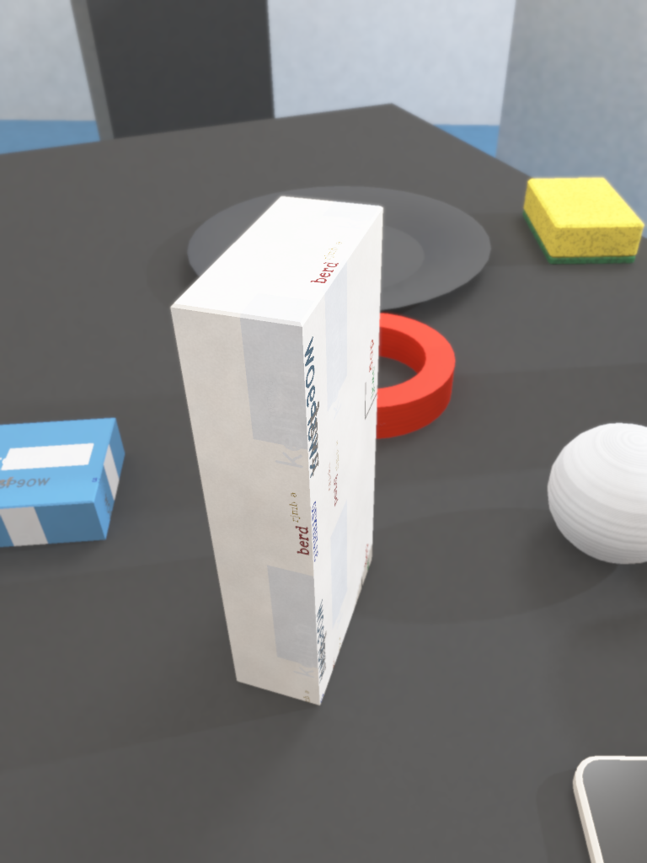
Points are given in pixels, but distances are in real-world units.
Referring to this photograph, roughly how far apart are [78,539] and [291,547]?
176 millimetres

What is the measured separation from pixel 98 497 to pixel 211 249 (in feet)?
1.05

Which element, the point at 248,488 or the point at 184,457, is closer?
the point at 248,488

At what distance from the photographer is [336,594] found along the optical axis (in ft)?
0.92

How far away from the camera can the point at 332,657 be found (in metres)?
0.30

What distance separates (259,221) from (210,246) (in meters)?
0.40

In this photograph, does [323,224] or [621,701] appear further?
[621,701]

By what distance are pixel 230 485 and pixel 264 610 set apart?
2.45 inches

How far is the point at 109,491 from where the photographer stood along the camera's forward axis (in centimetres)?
37.8

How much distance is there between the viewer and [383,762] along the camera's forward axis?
0.887 ft

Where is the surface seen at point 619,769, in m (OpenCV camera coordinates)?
(0.109, 0.125, 0.258)

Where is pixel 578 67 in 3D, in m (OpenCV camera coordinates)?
(0.556, -0.795, 1.527)

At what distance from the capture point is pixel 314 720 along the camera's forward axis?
284 mm

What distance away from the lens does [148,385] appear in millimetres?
473

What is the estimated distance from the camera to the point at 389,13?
3338mm

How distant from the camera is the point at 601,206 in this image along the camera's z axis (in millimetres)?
611

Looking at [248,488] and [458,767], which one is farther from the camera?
[458,767]
